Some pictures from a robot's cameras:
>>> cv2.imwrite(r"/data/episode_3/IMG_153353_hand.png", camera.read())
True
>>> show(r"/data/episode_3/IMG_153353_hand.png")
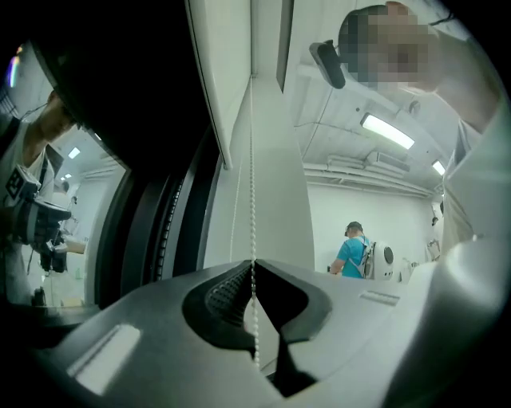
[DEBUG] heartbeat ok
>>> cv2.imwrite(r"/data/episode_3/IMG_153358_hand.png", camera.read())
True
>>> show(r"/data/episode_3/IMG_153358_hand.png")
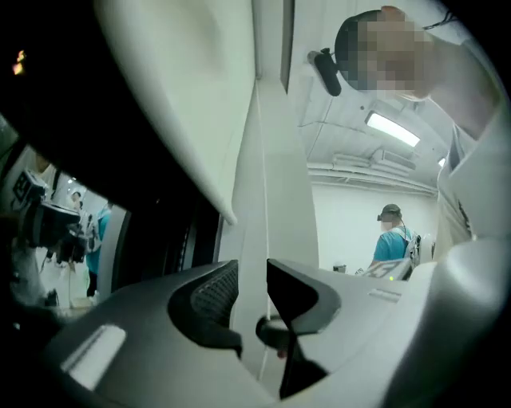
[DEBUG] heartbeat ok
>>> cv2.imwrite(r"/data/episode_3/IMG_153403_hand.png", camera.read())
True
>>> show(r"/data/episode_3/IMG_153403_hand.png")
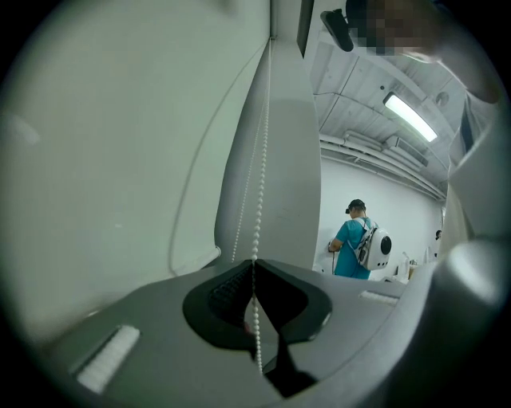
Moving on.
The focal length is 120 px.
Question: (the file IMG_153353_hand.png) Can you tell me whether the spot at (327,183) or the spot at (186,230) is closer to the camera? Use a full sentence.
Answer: Out of the spot at (327,183) and the spot at (186,230), closest to the camera is the spot at (186,230).

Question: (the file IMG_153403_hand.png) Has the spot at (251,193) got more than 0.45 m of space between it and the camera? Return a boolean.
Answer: false

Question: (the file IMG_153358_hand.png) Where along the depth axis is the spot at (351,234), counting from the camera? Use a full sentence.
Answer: Looking through the camera, the spot at (351,234) is about 1.8 m away.

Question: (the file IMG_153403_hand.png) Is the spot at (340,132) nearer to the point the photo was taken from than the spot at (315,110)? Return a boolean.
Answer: false

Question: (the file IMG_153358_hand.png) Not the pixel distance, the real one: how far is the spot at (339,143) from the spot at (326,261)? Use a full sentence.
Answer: The spot at (326,261) lies at a distance from the spot at (339,143) of about 1.9 m.

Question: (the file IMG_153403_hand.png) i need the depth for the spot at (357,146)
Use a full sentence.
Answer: The picture puts the spot at (357,146) at a depth of 1.5 m.

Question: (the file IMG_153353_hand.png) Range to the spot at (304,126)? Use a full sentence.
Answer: The picture puts the spot at (304,126) at a depth of 1.5 m.

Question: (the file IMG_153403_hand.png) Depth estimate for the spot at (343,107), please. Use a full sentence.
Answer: The distance from the camera to the spot at (343,107) comes out to 1.2 m.

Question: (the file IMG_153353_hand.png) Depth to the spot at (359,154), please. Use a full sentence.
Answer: The distance from the camera to the spot at (359,154) comes out to 1.7 m.

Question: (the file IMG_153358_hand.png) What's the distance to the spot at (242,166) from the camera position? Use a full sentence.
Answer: The camera is separated from the spot at (242,166) by 0.4 m.

